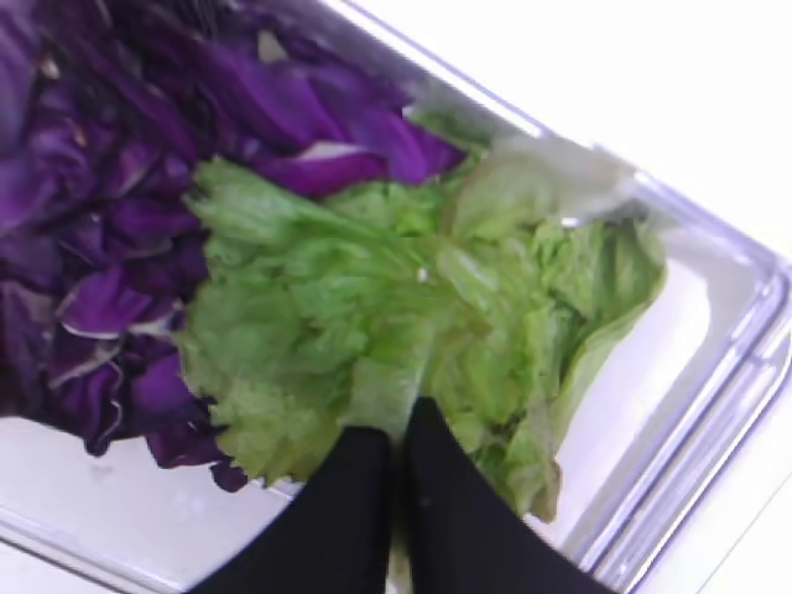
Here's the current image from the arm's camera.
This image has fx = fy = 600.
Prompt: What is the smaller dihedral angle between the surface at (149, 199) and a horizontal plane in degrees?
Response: 34°

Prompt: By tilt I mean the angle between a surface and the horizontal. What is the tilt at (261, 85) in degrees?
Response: 8°

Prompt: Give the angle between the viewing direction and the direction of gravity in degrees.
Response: 16°

